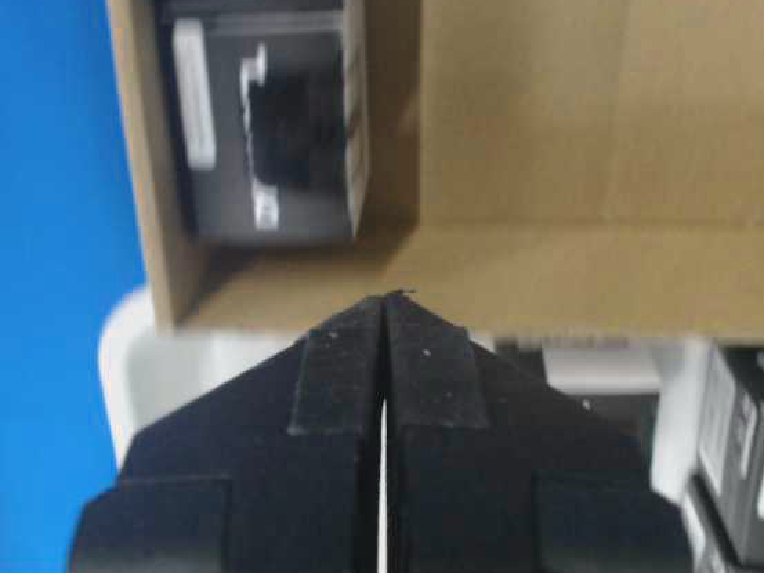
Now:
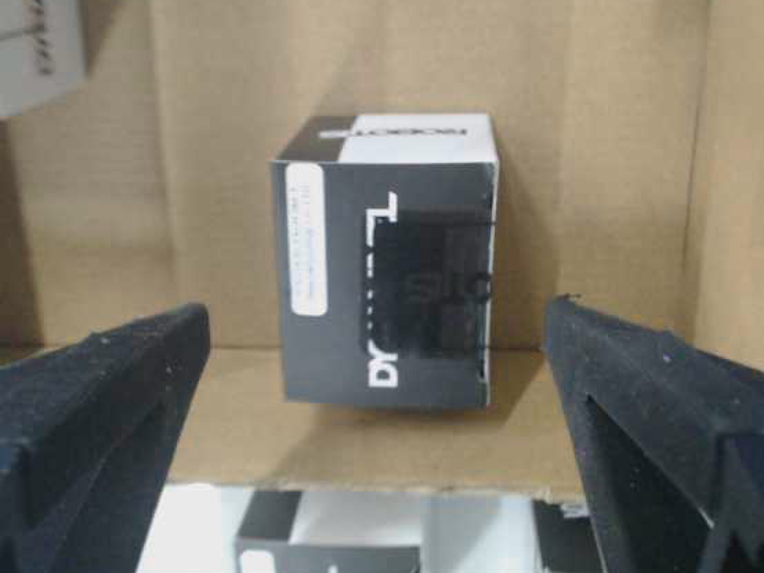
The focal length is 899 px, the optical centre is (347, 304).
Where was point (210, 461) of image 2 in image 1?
[496, 316]
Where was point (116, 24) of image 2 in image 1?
out of view
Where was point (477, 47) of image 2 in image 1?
out of view
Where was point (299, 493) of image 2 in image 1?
[537, 347]
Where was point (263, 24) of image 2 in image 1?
out of view
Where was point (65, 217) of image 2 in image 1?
hidden
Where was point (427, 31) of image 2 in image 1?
out of view
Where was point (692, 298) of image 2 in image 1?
out of view
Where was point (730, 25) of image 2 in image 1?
out of view
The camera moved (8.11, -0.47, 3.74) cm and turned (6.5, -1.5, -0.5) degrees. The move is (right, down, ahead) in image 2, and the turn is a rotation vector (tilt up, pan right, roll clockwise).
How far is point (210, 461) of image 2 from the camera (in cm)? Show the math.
In image 1: (496, 316)
Lens distortion: small
With the camera's turn undone = (496, 316) rotated by (-6.5, 1.5, 0.5) degrees = (521, 420)
Shift in x = 521 - 210 = 311 px
Pixels from centre = 521 - 347 = 174 px
Depth = (focal length · move right - pixels from centre · move ahead) / shift = (899 · 8.11 - 174 · 3.74) / 311 = (7290.89 - 650.76) / 311 = 6640.13 / 311 = 21.4 cm
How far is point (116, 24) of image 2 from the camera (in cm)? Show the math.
In image 1: out of view, so can't triangulate
Estimated depth ≈ 23.6 cm
